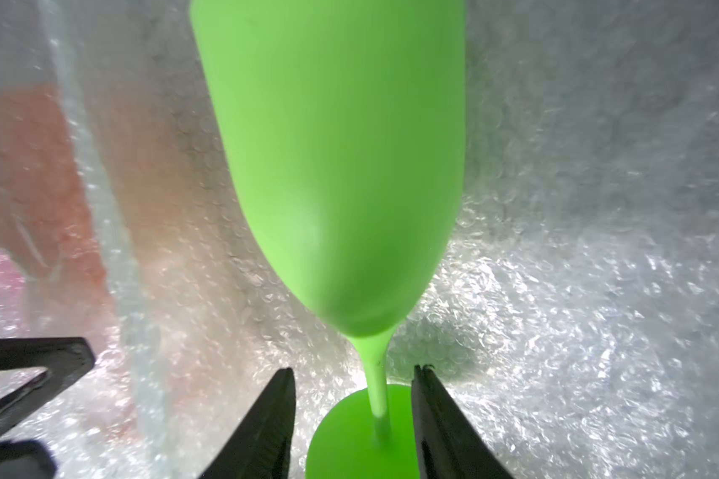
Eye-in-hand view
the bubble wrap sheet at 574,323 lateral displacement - right 98 mm
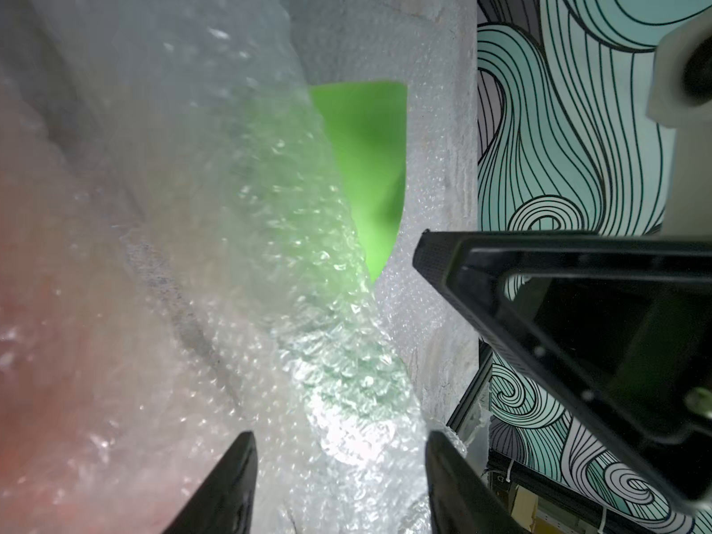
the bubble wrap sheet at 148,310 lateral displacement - left 91 mm
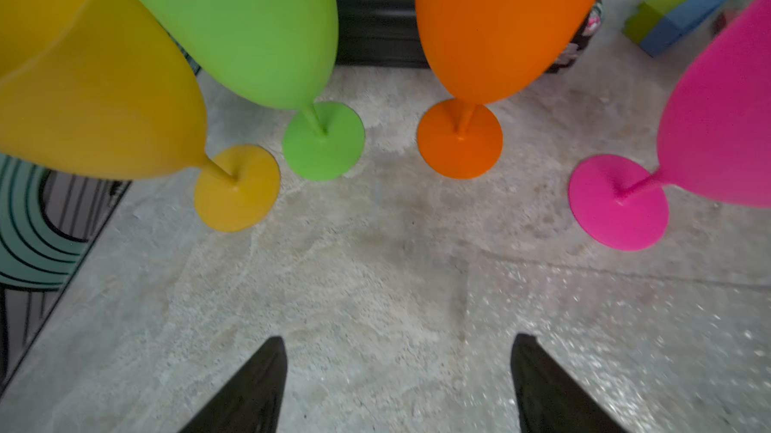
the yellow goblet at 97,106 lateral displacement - left 115 mm
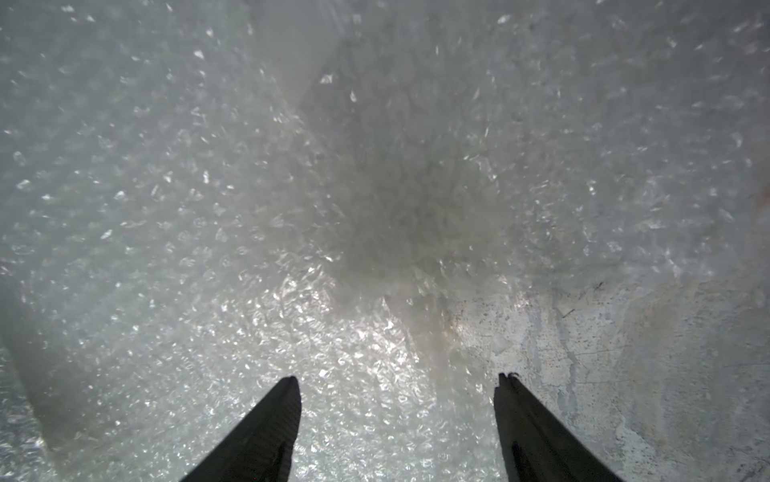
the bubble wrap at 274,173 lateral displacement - left 50 mm
